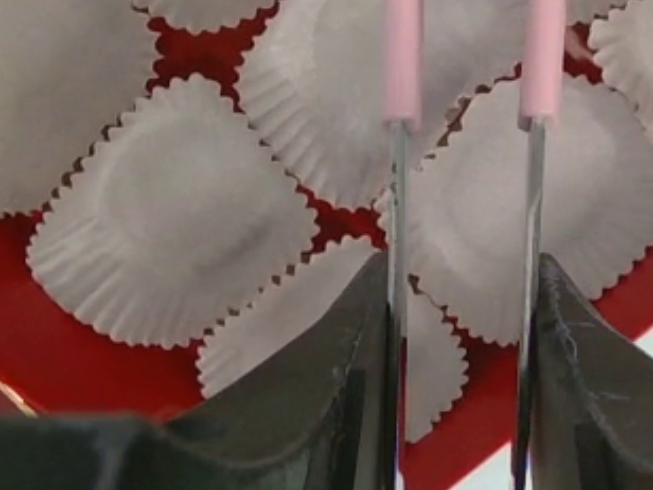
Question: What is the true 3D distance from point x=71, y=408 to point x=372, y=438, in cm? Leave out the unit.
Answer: 15.9

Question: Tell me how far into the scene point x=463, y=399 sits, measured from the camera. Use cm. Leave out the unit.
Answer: 26.1

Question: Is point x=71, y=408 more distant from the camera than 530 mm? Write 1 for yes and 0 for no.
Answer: 0

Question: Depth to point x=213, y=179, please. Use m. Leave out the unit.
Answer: 0.249

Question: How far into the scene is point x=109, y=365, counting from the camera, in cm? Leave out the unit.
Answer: 26.2

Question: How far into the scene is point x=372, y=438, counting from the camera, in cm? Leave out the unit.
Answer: 10.0

